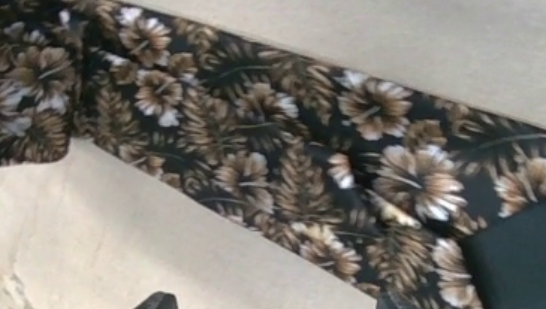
Distance, the spot at (491, 109) to the spot at (241, 64) in cm? Answer in JSON.
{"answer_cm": 8.9}
Hey, which is nearer the camera, the spot at (519, 279) or the spot at (241, 64)? Answer in JSON.
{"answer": "spot at (519, 279)"}
What's the range from the camera to the spot at (464, 193) in cm? Answer in JSON.
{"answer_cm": 19.8}
please estimate depth for the spot at (184, 14)
Use cm. Answer in JSON.
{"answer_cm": 24.9}
What's the camera depth reading for the spot at (491, 109) in cm? Answer in JSON.
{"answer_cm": 18.9}
